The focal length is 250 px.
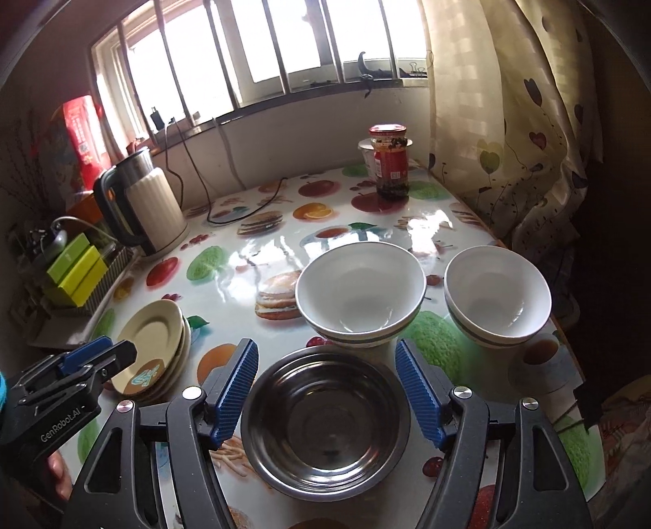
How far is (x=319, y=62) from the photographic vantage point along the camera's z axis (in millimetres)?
509

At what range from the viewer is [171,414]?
60mm

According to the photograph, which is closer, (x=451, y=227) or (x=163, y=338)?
(x=163, y=338)

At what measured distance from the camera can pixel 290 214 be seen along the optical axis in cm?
47.6

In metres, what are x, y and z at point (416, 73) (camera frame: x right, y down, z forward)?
(0.250, -0.558, 0.485)

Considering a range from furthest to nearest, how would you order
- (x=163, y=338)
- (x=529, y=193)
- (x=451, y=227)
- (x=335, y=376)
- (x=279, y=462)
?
(x=529, y=193)
(x=451, y=227)
(x=163, y=338)
(x=335, y=376)
(x=279, y=462)

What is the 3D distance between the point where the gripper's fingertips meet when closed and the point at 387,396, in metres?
0.083

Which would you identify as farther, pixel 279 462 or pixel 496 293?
pixel 496 293

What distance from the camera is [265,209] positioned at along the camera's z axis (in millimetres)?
518

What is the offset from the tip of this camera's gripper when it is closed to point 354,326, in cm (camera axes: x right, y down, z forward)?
(2.7, 1.2, 10.8)

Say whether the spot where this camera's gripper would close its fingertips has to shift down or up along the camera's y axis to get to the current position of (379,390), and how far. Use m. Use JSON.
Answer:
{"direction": "down", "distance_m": 0.053}

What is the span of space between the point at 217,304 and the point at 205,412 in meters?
0.286

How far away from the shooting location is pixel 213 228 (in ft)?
1.674

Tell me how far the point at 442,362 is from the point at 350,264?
0.437 ft

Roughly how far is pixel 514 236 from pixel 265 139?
0.652 meters

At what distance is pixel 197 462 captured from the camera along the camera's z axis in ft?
0.145

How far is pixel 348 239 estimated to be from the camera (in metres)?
0.377

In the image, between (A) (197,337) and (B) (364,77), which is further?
(B) (364,77)

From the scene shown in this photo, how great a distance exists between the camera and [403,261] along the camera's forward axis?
0.224 m

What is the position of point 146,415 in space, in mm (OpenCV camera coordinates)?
(-62, 48, 60)

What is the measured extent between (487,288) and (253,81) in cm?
73.1

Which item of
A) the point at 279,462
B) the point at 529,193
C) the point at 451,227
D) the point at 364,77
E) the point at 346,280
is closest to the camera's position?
the point at 279,462

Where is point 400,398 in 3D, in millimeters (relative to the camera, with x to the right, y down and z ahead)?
(54, 89, 161)

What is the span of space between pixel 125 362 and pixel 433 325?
28.0 centimetres

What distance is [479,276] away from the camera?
8.66 inches

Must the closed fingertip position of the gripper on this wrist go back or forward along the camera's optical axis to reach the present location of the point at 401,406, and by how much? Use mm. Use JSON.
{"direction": "forward", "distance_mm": 28}

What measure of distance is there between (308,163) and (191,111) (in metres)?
0.378
